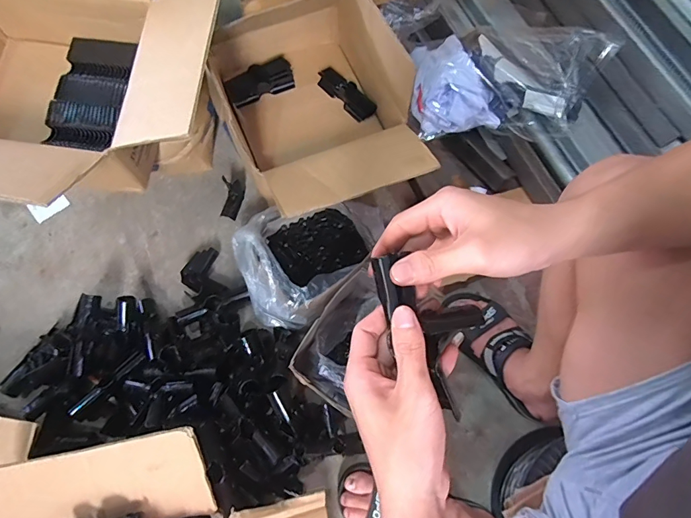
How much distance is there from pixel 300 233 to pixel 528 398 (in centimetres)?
47.3

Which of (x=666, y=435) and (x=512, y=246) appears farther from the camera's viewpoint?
(x=666, y=435)

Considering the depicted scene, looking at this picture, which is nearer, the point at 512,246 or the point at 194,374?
the point at 512,246

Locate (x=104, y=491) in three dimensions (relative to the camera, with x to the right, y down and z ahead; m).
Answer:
(-0.295, 0.285, 0.505)

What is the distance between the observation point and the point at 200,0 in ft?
1.940

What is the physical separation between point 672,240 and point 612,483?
284 mm

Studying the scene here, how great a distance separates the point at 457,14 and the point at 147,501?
1.024 m

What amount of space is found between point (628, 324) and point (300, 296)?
42.9 centimetres

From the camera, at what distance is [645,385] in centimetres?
43.2

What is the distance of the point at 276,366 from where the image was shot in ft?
2.155

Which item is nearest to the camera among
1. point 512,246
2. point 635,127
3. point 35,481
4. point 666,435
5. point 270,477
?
point 512,246

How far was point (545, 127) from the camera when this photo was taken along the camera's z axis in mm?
786

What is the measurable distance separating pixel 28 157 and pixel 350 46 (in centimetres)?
58.3

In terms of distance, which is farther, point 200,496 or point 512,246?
point 200,496

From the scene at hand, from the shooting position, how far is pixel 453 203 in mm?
303

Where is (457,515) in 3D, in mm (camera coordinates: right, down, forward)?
(157, 358, 577)

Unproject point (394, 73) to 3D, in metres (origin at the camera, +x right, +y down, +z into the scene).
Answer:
(0.080, -0.305, 0.677)

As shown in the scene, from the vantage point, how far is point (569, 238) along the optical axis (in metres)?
0.290

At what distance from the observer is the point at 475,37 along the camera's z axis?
777mm

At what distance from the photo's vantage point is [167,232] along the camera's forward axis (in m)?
0.795

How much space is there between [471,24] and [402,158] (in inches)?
17.53

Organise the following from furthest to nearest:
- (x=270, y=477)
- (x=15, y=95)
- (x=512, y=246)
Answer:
(x=15, y=95), (x=270, y=477), (x=512, y=246)

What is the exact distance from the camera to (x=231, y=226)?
80.6 cm
